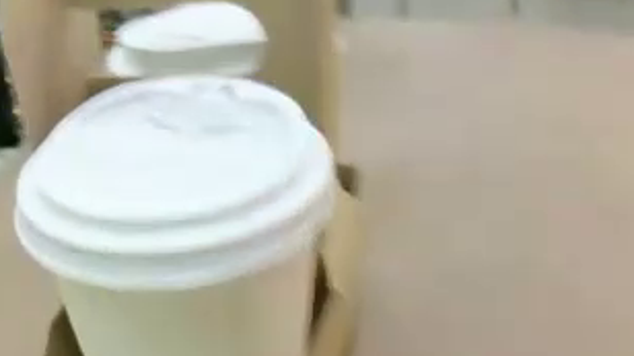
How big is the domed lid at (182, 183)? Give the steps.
Actual span ≈ 8.4 cm
Opposite edges: (19, 183), (332, 183)
Apparent span = 332 - 19 = 313 px
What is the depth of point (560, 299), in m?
0.387
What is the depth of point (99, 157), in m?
0.193
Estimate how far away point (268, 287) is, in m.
0.199
